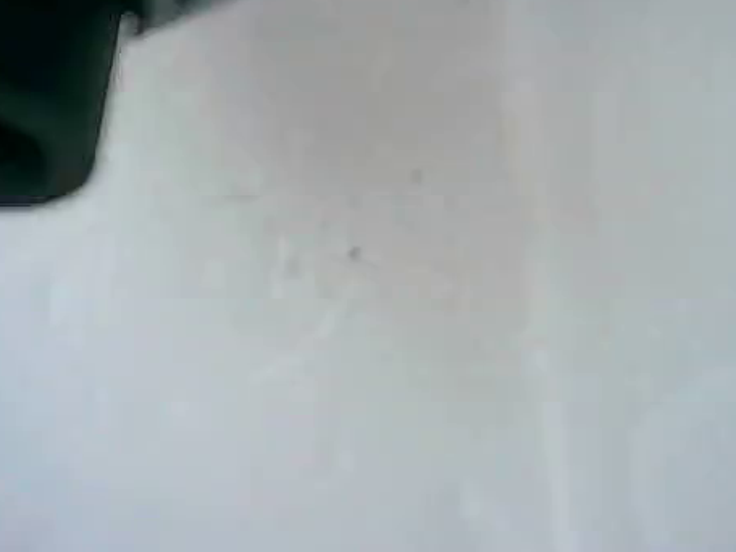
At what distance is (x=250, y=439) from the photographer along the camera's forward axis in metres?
0.25

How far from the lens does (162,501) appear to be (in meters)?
0.25

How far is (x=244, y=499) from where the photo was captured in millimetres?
243

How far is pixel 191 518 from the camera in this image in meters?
0.24

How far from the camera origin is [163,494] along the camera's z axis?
247mm

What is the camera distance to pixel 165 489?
0.25 meters

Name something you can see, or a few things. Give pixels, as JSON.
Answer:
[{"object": "paper", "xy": [496, 344]}]

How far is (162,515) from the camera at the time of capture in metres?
0.24
